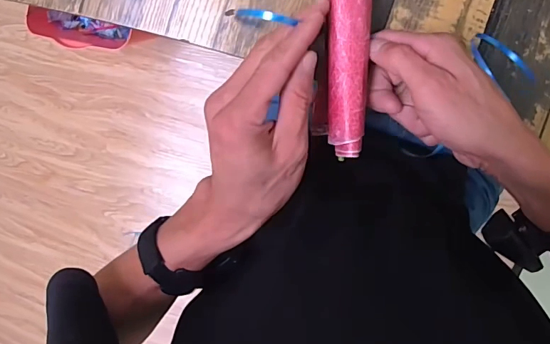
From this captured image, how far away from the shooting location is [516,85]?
0.324 meters

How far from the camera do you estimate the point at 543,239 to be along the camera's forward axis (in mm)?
304

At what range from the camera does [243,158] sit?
10.31 inches

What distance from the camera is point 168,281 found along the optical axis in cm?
33.5

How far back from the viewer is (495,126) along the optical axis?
0.251m

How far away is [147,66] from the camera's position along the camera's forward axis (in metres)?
1.088

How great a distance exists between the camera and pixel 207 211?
310mm

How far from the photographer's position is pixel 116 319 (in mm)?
346

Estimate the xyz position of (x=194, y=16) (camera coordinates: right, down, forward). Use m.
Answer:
(-0.067, -0.120, 0.327)

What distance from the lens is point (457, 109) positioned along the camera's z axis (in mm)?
253
